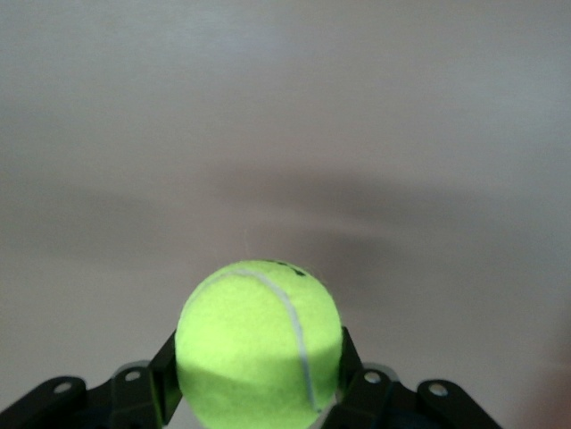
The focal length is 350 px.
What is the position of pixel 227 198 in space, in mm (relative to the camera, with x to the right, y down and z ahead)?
(-50, -14, 290)

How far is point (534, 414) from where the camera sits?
1.253 feet

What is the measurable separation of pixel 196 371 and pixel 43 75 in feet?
0.84

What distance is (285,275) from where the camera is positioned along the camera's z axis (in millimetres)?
150

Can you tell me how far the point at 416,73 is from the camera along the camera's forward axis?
267mm

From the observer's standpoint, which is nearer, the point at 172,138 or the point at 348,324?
the point at 172,138

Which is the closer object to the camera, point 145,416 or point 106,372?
point 145,416

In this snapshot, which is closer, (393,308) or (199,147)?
(199,147)

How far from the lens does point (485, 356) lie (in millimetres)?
354

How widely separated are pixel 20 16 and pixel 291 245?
262mm

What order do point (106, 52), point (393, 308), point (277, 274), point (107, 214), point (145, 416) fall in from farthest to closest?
point (393, 308), point (107, 214), point (106, 52), point (277, 274), point (145, 416)

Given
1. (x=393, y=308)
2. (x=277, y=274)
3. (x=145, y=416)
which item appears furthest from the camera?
(x=393, y=308)

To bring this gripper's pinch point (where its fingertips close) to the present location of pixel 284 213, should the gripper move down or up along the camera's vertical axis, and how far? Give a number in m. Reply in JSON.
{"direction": "up", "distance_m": 0.062}

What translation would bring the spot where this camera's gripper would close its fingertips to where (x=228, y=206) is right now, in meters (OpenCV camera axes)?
(-0.039, -0.068, 0.129)

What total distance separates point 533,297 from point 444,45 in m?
0.25

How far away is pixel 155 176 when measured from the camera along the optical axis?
0.28 meters

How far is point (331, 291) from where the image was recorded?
1.058 feet

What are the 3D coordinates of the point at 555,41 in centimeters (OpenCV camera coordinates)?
(20.6, -13.4, 26.4)

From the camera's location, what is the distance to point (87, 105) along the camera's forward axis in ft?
0.86

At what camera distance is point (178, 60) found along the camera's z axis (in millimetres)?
256

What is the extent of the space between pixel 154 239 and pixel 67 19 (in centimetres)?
17.5

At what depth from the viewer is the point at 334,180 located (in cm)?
29.0

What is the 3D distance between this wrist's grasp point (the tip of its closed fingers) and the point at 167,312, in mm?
189

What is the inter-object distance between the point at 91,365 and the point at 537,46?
48.0 centimetres

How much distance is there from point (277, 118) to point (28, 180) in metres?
0.21

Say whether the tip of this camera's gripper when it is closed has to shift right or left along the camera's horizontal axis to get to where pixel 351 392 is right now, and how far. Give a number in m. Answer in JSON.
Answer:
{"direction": "right", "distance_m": 0.030}

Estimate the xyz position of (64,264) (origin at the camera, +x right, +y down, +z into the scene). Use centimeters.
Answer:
(-19.6, 4.3, 30.1)
